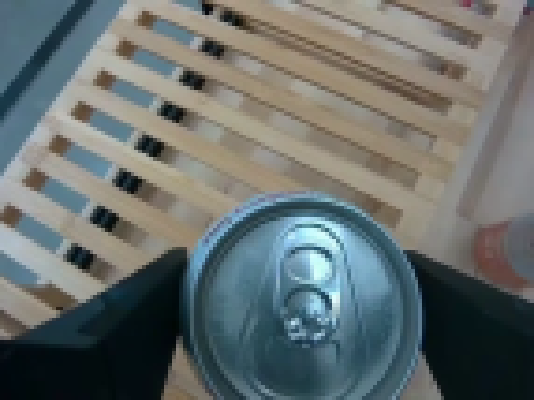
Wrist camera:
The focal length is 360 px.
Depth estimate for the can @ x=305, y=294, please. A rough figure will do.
About 9 centimetres.
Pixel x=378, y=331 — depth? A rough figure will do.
About 9 centimetres.
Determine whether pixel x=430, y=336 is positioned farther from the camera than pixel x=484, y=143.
No.
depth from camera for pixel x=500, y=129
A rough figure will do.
About 40 centimetres.
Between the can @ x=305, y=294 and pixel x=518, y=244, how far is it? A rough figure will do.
About 29 centimetres.
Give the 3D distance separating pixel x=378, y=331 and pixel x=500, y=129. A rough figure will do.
About 40 centimetres.
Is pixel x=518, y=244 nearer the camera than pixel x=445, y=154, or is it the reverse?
Pixel x=445, y=154.
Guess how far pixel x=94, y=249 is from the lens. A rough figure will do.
About 21 centimetres.
